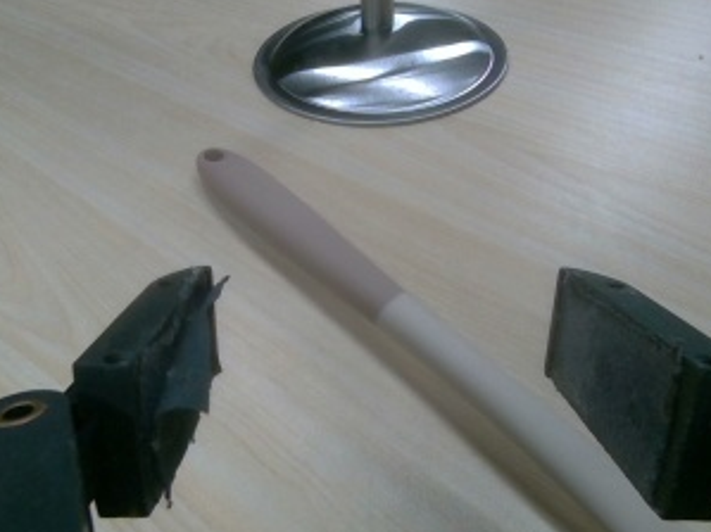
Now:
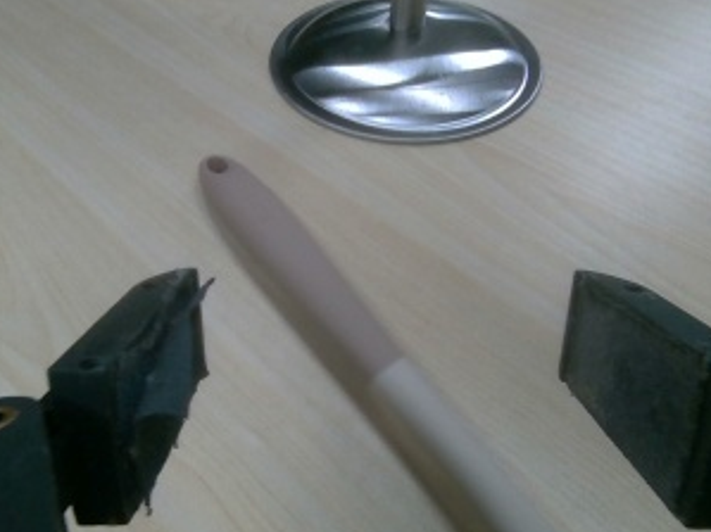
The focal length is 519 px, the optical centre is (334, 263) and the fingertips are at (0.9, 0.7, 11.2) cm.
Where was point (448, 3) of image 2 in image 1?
[415, 6]
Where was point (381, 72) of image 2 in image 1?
[359, 69]
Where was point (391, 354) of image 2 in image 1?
[393, 291]
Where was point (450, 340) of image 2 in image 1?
[448, 281]
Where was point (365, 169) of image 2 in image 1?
[352, 150]
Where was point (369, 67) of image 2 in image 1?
[348, 66]
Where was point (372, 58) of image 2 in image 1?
[349, 58]
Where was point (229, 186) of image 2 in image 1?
[226, 172]
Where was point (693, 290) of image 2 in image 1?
[671, 220]
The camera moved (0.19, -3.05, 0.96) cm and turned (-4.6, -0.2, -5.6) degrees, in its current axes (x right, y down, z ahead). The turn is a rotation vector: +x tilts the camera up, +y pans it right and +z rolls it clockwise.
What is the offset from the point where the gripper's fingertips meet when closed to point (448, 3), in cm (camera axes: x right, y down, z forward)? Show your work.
Same point in image 1: (415, 6)
Lens distortion: small
Without the rotation = (415, 6) rotated by (4.6, 0.2, 5.6) degrees = (448, -38)
Parallax in y = -38 − 3 = -41 px
Pixels from centre = -38 − 263 = -301 px
Depth = (focal length × move down − pixels from centre × move ahead) / parallax = (519 × (-3.05) − (-301) × 0.96) / (-41) = (-1582.95 − (-288.96)) / (-41) = -1293.99 / (-41) = 31.6 cm
Right of the camera = (x − centre x) × depth / focal length = (448 − 334) × 31.6 / 519 = 6.9 cm
Down from the camera = (y − centre y) × depth / focal length = (3 − 263) × 31.6 / 519 = -15.8 cm
From the fingertips = (right, down, depth) − fingertips = (6.9, -15.8, 31.6) − (0.9, 0.7, 11.2) = (6.0, -16.5, 20.4) cm
Is that point where the fingertips would close? no
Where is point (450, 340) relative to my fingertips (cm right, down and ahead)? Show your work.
Same point in image 1: (448, 281)
Lens distortion: small
Without the rotation = (448, 281) rotated by (4.6, 0.2, 5.6) degrees = (450, 251)
Parallax in y = 251 − 340 = -89 px
Pixels from centre = 251 − 263 = -12 px
Depth = (focal length × move down − pixels from centre × move ahead) / parallax = (519 × (-3.05) − (-12) × 0.96) / (-89) = (-1582.95 − (-11.52)) / (-89) = -1571.43 / (-89) = 17.7 cm
Right of the camera = (x − centre x) × depth / focal length = (450 − 334) × 17.7 / 519 = 4.0 cm
Down from the camera = (y − centre y) × depth / focal length = (340 − 263) × 17.7 / 519 = 2.6 cm
From the fingertips = (right, down, depth) − fingertips = (4.0, 2.6, 17.7) − (0.9, 0.7, 11.2) = (3.1, 1.9, 6.5) cm
Is that point where the fingertips would close? no
